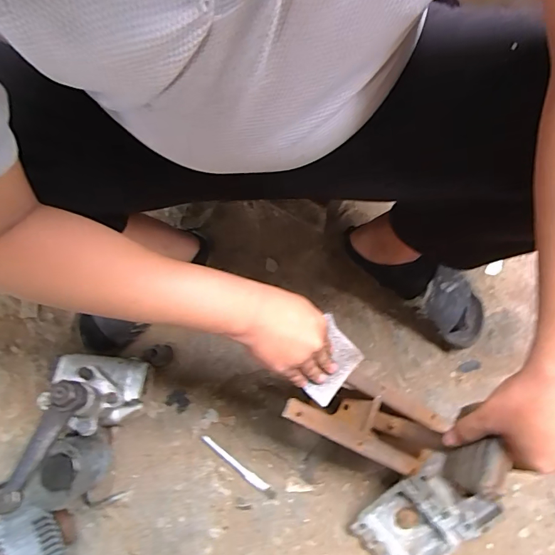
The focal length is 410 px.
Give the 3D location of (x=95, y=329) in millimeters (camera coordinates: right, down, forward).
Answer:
(-304, 89, 709)

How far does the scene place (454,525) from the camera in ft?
1.997

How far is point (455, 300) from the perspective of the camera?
2.251 ft

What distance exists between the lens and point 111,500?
683 millimetres

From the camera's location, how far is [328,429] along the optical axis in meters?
0.547

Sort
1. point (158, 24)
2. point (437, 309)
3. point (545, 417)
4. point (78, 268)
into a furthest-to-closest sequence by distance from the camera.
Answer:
point (437, 309), point (78, 268), point (545, 417), point (158, 24)

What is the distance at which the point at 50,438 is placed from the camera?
1.760 feet

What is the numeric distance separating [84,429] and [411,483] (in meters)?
0.498

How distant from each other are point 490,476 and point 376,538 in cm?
36.4

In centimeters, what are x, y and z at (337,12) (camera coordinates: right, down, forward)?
(3.9, -16.8, 25.9)

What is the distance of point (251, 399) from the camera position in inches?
28.88

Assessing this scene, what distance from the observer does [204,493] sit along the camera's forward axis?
0.684 meters

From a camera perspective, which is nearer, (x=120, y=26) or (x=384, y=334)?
(x=120, y=26)

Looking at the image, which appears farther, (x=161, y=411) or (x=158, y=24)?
(x=161, y=411)

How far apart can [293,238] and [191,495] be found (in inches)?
18.83

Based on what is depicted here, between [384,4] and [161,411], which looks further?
[161,411]

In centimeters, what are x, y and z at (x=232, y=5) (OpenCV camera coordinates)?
(-2.5, -15.6, 23.9)

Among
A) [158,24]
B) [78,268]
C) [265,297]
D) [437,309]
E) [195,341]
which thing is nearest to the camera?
[158,24]

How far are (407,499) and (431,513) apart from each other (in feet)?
0.125

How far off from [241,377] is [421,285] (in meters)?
0.352

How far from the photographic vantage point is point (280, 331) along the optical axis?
44.8 cm

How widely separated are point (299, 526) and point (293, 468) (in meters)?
0.092

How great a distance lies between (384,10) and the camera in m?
0.265
